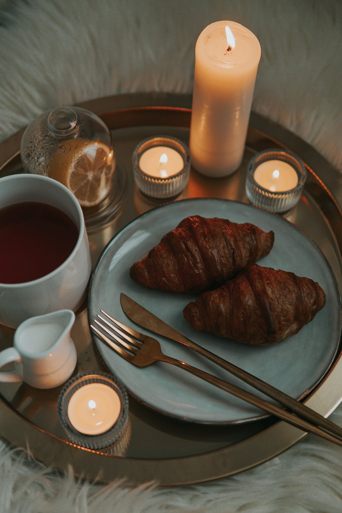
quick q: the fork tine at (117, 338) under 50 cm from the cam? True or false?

false

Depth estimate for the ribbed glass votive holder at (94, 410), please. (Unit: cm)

60.0 cm

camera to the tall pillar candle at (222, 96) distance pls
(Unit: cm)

67.7 cm

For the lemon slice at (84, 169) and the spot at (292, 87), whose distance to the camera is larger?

the spot at (292, 87)

